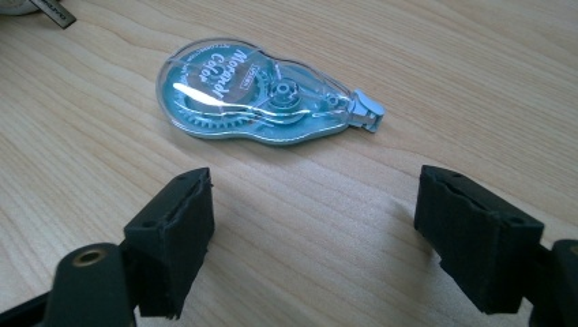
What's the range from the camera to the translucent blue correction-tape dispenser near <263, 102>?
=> 117mm
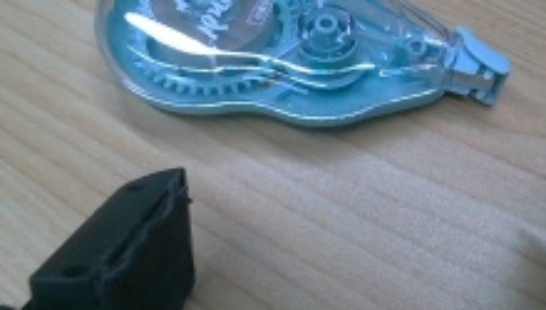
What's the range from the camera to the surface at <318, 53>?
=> 116mm
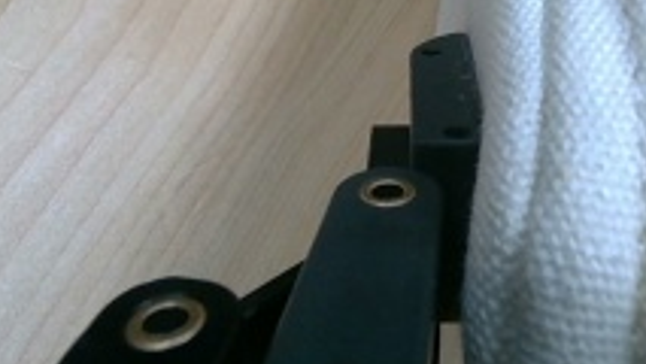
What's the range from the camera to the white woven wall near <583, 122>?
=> 70mm
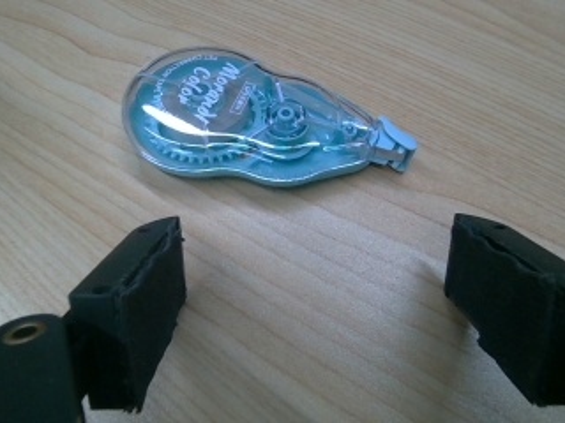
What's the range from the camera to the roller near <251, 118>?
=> 120mm
